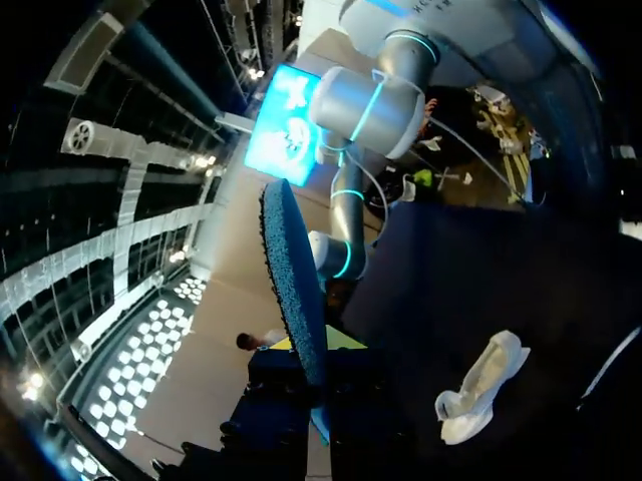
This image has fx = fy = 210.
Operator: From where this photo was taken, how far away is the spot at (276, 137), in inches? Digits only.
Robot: 65.2
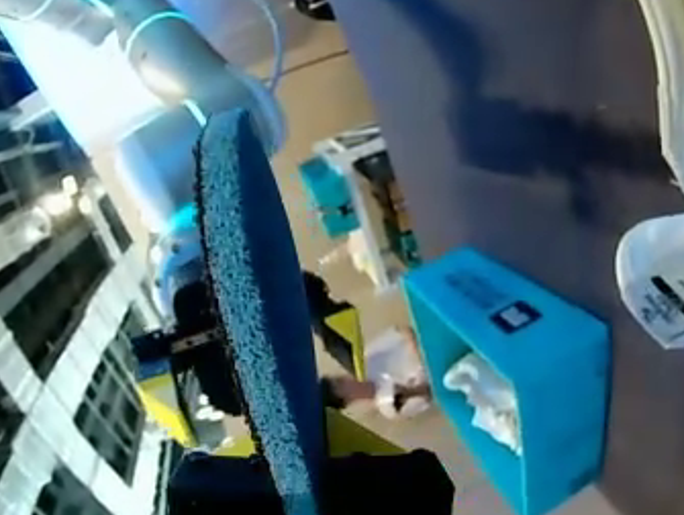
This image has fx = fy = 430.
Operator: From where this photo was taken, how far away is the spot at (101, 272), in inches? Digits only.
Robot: 240.9
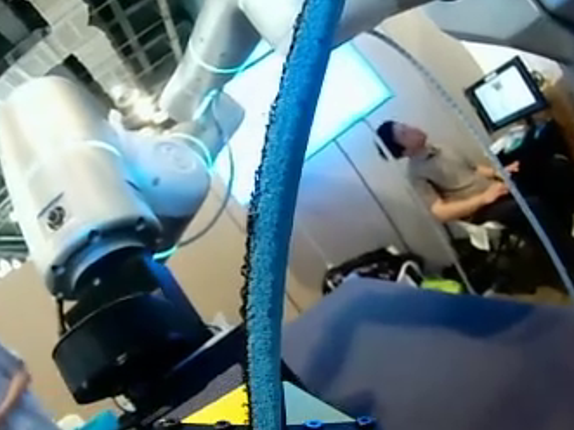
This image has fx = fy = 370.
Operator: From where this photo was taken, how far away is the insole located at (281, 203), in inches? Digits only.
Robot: 2.6
